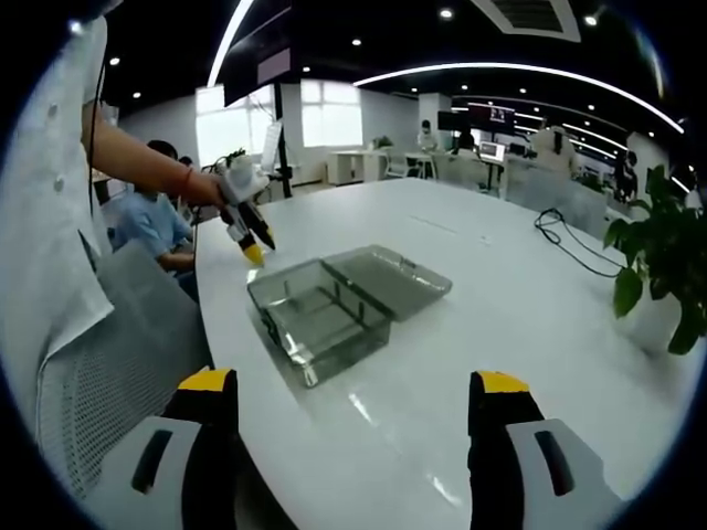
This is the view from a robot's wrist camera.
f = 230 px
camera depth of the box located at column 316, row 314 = 30.8 cm
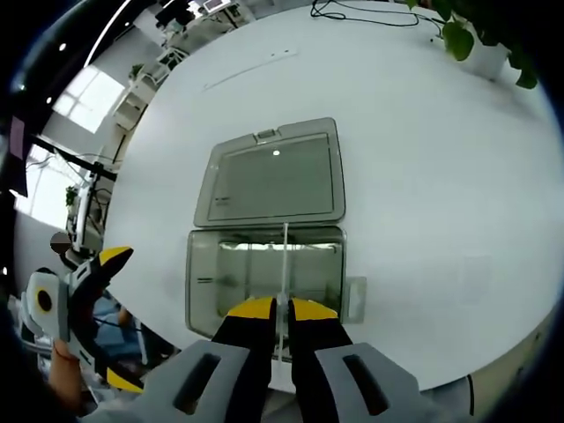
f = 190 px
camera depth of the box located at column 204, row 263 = 20.0 cm
